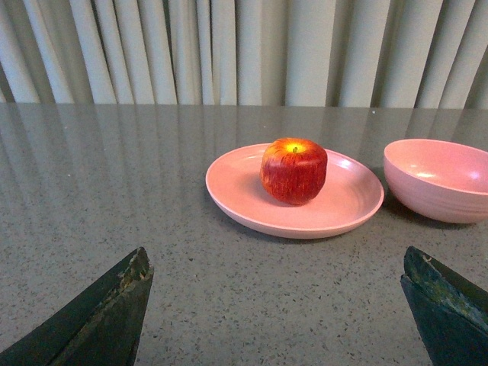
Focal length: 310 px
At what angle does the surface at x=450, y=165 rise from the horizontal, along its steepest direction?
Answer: 68°.
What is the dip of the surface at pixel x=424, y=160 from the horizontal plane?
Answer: 66°.
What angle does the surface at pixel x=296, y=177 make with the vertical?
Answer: 6°.
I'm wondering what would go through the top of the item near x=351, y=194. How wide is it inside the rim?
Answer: 18.3 cm.
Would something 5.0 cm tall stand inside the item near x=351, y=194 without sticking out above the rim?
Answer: No.
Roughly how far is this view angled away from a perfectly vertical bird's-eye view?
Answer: 61°.
